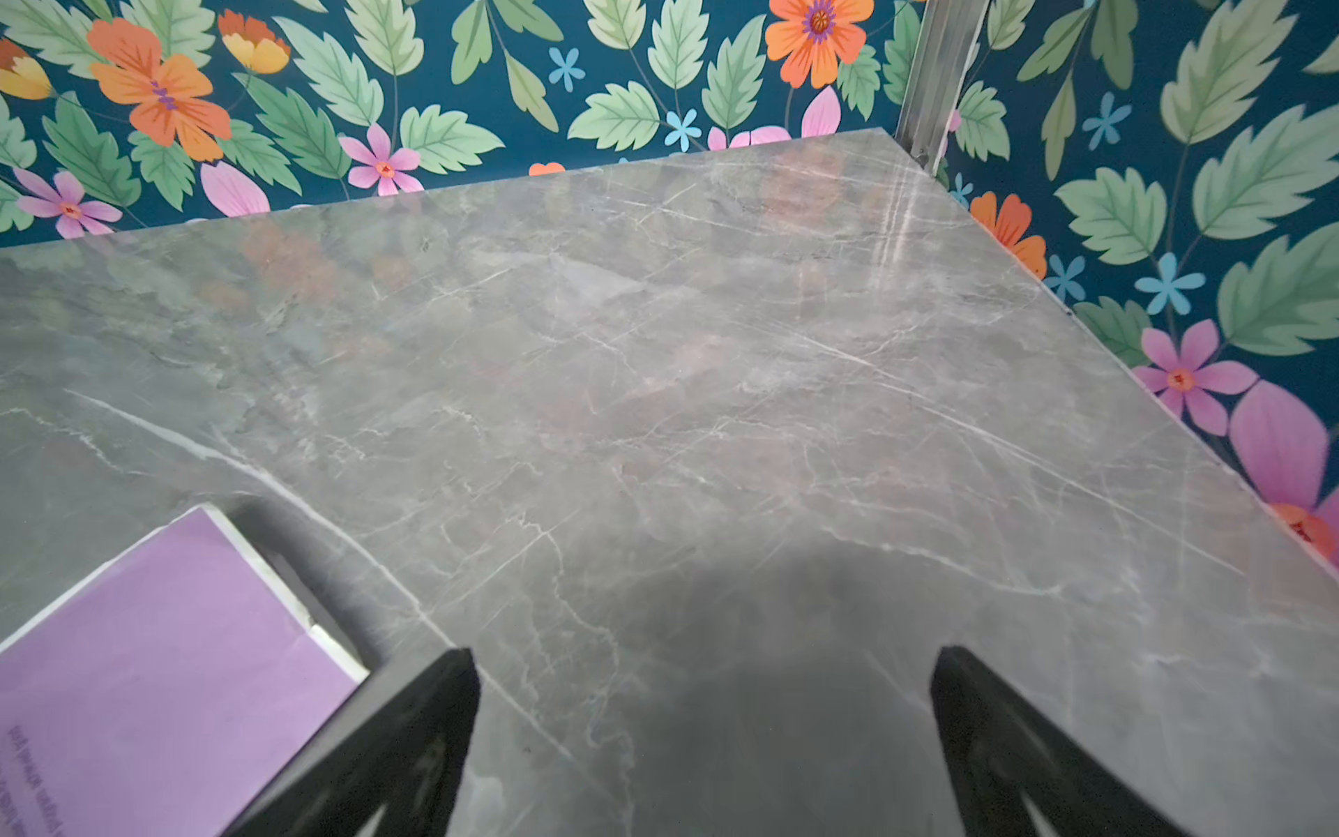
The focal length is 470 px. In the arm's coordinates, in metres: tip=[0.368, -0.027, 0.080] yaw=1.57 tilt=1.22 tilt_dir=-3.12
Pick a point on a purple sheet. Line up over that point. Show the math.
Purple sheet: pixel (174, 681)
Spot straight below the gripper: (706, 744)
Error right in the image ≈ -0.187 m
Error up in the image ≈ 0.018 m
Image right, in the arm's axes = (cos(yaw), sin(yaw)) = (cos(1.57), sin(1.57)) = (0.001, 1.000)
Image up, in the arm's axes = (-sin(yaw), cos(yaw)) = (-1.000, 0.001)
Move = error right · image right + error up · image up = -0.187 · (0.001, 1.000) + 0.018 · (-1.000, 0.001) = (-0.018, -0.187) m
New position = tip + move = (0.368, -0.027) + (-0.018, -0.187) = (0.350, -0.214) m
Distance to move = √((-0.018)² + (-0.187)²) = 0.188 m
Already lined up (within 0.02 m)? 0.188 ≥ 0.02, so no
